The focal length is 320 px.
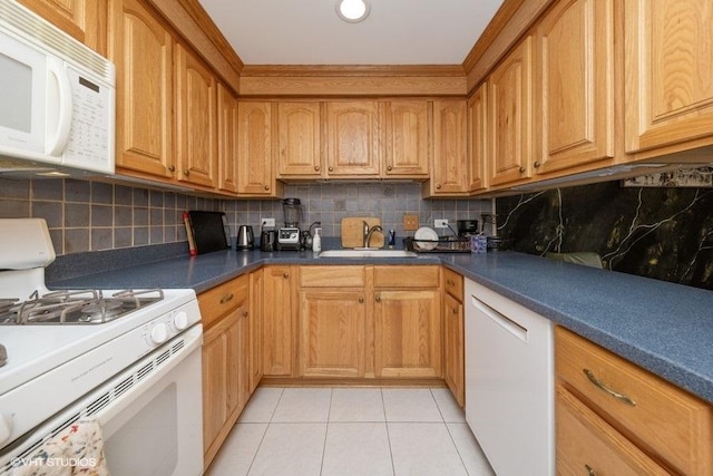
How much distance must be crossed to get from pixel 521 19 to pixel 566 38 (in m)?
0.40

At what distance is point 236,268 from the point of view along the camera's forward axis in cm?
168

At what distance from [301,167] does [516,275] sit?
64.6 inches

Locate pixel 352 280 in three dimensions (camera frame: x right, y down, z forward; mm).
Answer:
(-25, 270, 2068)

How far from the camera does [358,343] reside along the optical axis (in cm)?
208

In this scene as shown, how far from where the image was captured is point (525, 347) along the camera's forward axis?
41.7 inches

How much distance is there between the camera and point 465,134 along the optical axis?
2.39 metres

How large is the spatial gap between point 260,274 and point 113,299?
3.46 feet

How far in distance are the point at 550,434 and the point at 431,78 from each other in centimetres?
220

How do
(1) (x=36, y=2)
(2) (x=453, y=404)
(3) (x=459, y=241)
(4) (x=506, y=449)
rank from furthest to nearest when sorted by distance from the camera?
(3) (x=459, y=241)
(2) (x=453, y=404)
(4) (x=506, y=449)
(1) (x=36, y=2)

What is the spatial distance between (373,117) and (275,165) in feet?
2.65

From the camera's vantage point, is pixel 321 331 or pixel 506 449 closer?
pixel 506 449

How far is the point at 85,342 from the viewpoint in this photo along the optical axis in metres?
0.71

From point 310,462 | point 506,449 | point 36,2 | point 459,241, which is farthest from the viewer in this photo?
point 459,241

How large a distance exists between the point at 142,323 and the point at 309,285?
48.6 inches

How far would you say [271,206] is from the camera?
106 inches

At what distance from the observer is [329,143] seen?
94.3 inches

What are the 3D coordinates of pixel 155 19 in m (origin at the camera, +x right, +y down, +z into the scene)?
(-0.90, -0.97, 1.44)

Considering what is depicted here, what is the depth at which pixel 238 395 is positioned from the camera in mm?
1705

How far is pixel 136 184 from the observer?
65.8 inches

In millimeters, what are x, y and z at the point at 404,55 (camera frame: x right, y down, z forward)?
(321, -1212, 2148)

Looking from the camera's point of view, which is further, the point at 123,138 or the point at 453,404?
the point at 453,404

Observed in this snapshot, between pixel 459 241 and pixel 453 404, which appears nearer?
pixel 453 404
